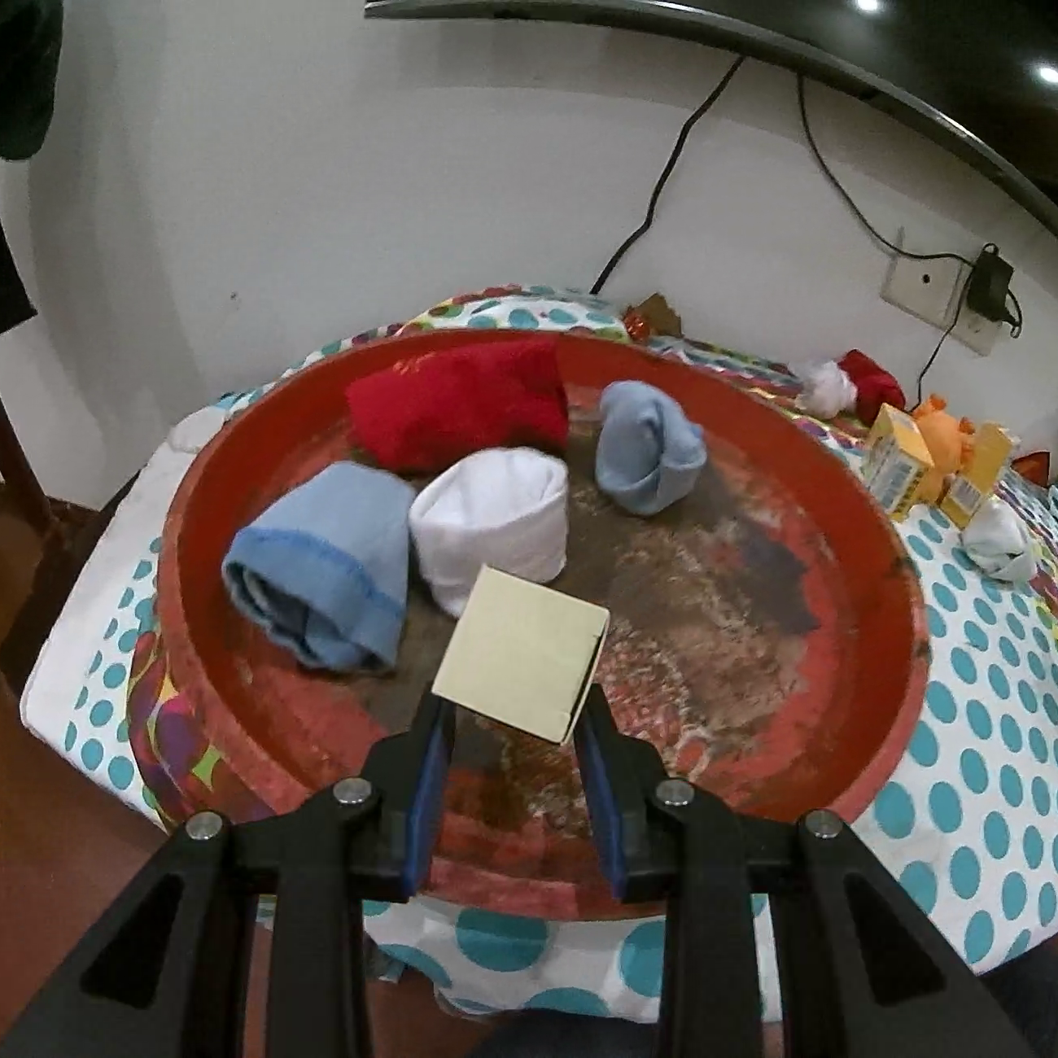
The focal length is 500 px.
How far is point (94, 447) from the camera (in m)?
0.760
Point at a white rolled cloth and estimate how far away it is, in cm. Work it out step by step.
Location: (496, 521)
Opposite edges: (414, 555), (569, 495)
Apparent size = √((569 - 414)² + (555 - 495)²) = 166 px
Real size ≈ 5.8 cm
Distance = focal length × real size / apparent size = 500 × 5.8 / 166 = 17.5 cm
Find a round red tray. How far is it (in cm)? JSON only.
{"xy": [885, 561], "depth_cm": 18.7}
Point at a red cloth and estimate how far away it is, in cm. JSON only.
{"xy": [458, 411], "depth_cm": 22.2}
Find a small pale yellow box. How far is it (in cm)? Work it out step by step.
Location: (520, 655)
Opposite edges: (454, 629), (591, 680)
Apparent size = √((591 - 454)² + (680 - 629)²) = 146 px
Real size ≈ 3.0 cm
Distance = focal length × real size / apparent size = 500 × 3.0 / 146 = 10.3 cm
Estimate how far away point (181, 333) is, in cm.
55.2
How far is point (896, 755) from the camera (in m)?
0.110
